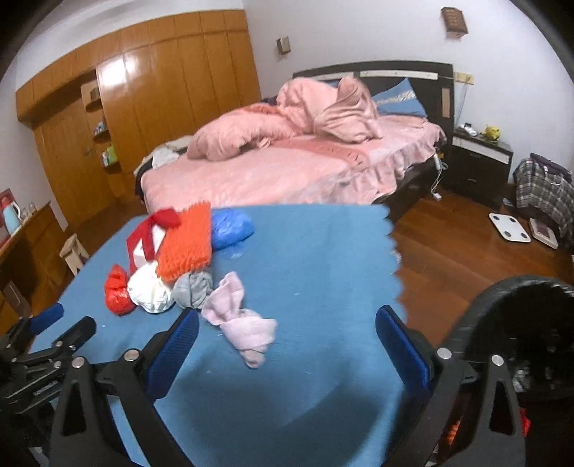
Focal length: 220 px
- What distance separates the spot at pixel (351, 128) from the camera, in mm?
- about 825 millimeters
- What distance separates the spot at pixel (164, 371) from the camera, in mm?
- about 66 millimeters
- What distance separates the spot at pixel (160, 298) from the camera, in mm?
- about 204 millimeters
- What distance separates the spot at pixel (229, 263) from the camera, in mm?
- about 275 millimeters
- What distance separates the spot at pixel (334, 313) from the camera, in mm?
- about 195 millimeters
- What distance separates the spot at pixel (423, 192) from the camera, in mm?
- about 1259 millimeters
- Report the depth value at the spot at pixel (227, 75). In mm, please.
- about 2442 millimeters
